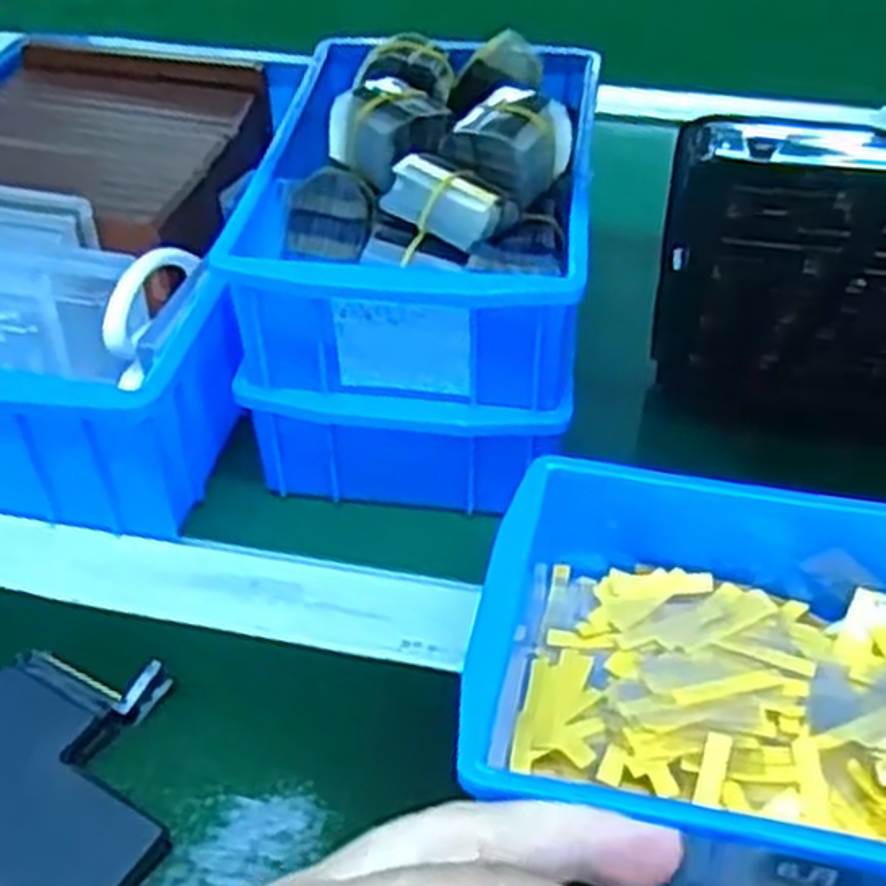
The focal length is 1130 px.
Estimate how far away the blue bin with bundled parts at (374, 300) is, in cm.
47.0
